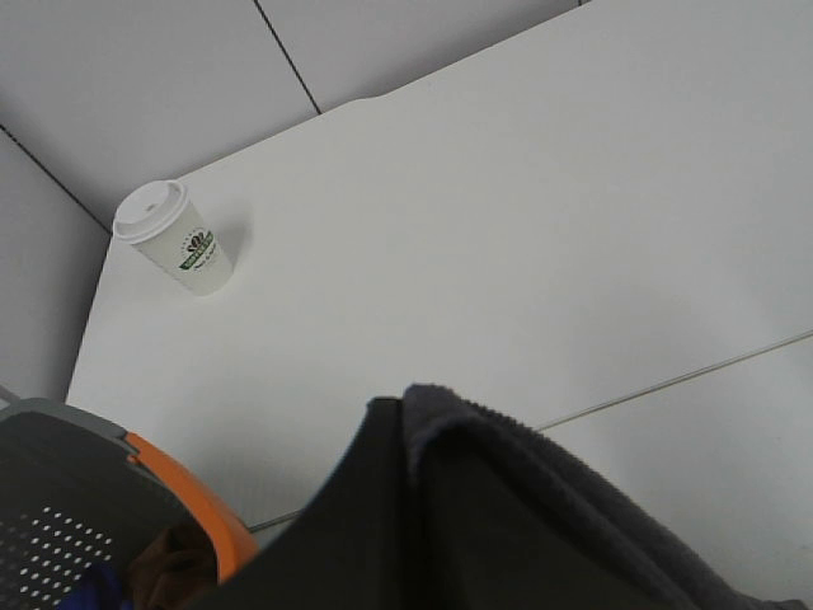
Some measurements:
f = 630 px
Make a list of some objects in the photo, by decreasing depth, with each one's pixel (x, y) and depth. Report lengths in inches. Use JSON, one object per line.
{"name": "white paper cup", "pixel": [159, 219], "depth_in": 26.0}
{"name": "brown cloth", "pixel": [178, 567], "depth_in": 16.9}

